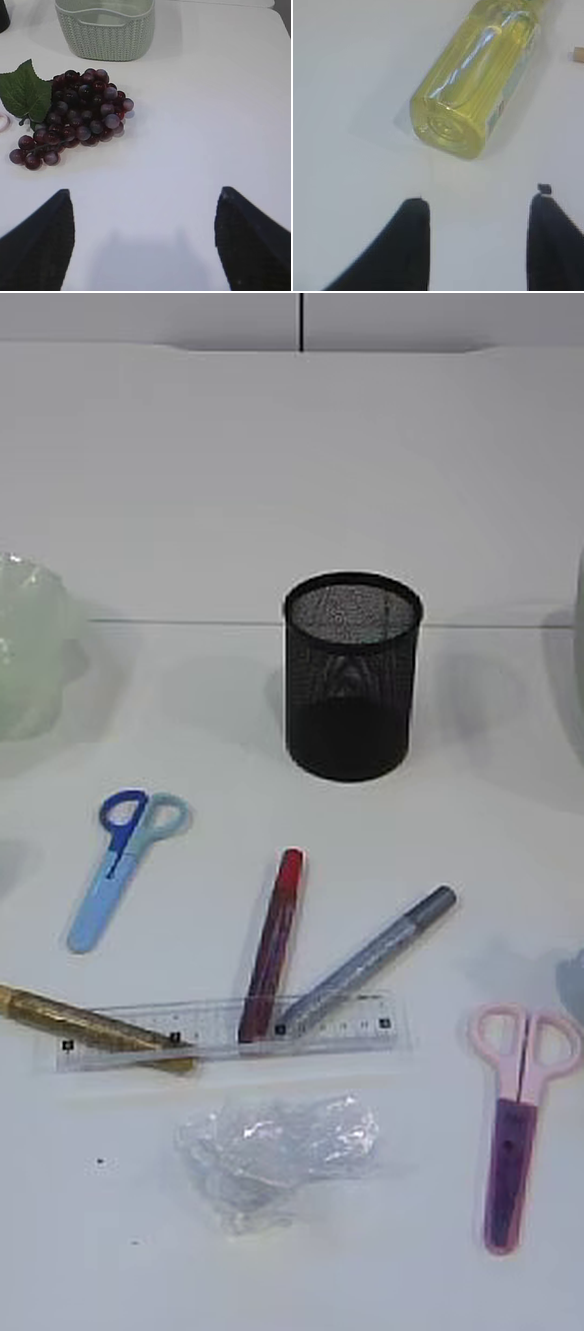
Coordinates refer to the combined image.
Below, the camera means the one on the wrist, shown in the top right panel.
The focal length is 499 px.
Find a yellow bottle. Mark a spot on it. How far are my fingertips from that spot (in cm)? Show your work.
Where the fingertips would meet: at (479, 232), depth ≈ 12.0 cm
Yellow bottle: at (479, 71), depth ≈ 37.9 cm
Ahead = object depth - fingertip depth = 37.9 - 12.0 = 25.9 cm
Right of the fingertips ≈ 0.5 cm
Down from the fingertips ≈ -5.4 cm
Distance = √(ahead² + right² + down²) = √(25.9² + 0.5² + (-5.4)²) = 26.5 cm
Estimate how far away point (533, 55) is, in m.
0.46
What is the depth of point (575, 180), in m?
0.39
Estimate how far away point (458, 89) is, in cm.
36.8
